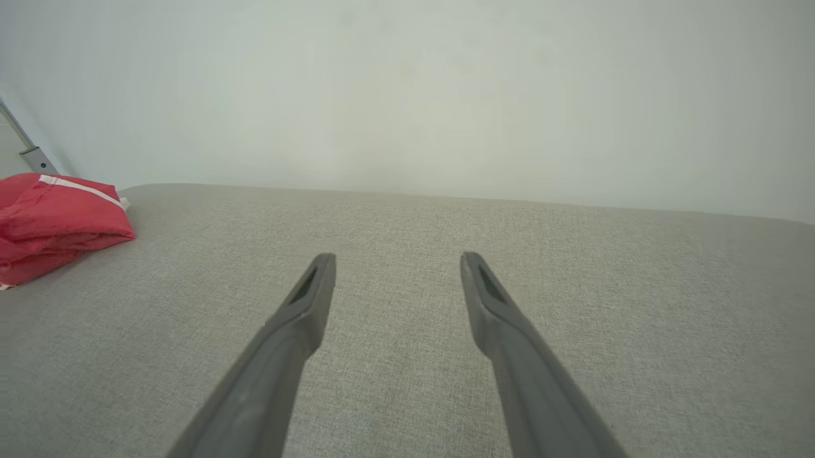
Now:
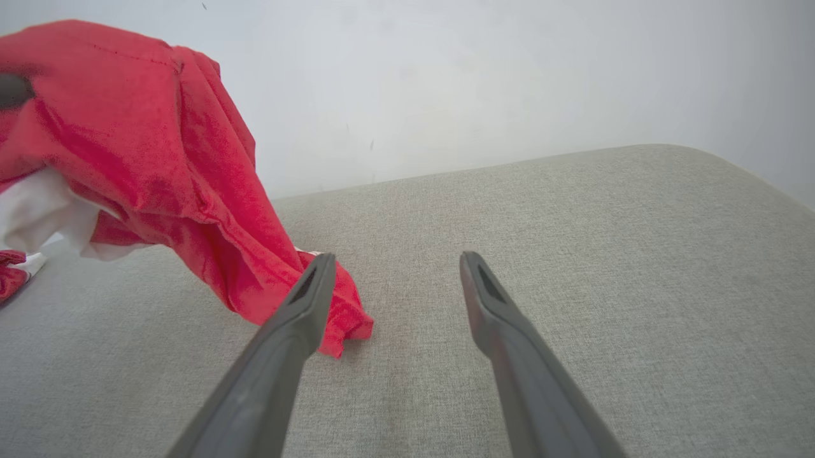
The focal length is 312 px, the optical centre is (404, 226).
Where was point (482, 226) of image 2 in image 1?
[618, 289]
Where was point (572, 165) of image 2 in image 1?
[716, 232]
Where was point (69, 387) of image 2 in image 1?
[143, 365]
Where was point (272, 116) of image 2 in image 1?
[372, 104]
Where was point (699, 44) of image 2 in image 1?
out of view
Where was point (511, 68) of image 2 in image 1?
[651, 101]
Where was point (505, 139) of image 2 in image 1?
[619, 177]
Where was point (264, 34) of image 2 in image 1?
[387, 18]
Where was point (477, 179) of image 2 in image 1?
[600, 223]
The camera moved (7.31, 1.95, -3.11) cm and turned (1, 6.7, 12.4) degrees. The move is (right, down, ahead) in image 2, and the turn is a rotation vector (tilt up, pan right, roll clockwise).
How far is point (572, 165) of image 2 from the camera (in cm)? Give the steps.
In image 1: (716, 232)
Lens distortion: too large to triangulate
Estimated depth ~ 36.3 cm
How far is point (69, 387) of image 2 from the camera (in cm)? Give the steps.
In image 1: (143, 365)
Lens distortion: too large to triangulate
Estimated depth ~ 21.9 cm
